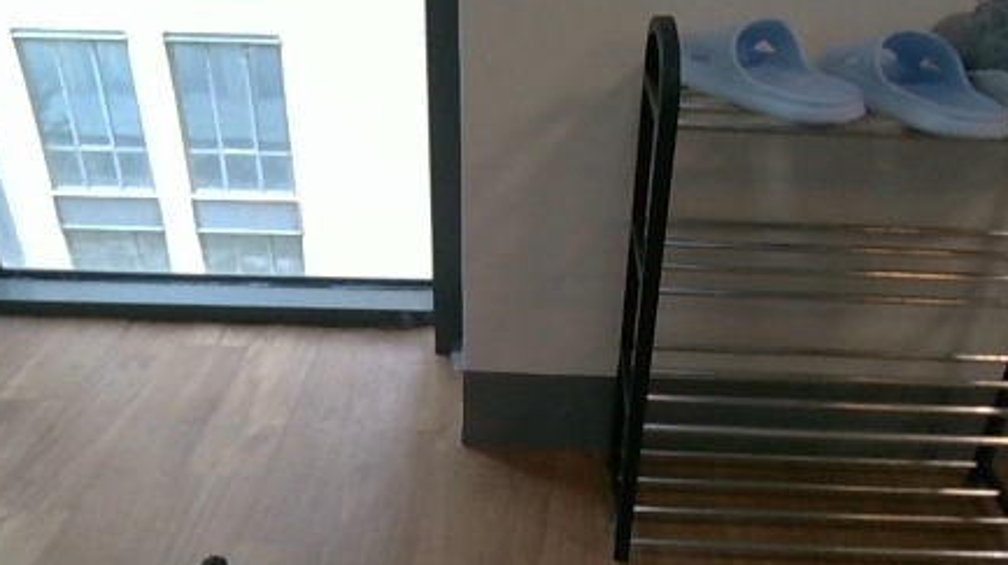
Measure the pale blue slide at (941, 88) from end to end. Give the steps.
True size ≈ 16.1 cm
Opposite edges: (844, 47), (1007, 116)
Size in pixels = √((1007 - 844)² + (116 - 47)²) = 177 px
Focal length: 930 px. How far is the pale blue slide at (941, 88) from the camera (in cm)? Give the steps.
Distance from the camera = focal length × true size / size in pixels = 930 × 16.1 / 177 = 84.6 cm
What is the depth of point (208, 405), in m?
1.280
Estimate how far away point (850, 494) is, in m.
1.116
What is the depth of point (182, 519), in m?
1.074
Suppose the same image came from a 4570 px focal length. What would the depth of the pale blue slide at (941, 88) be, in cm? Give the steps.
Distance from the camera = focal length × true size / size in pixels = 4570 × 16.1 / 177 = 415.7 cm
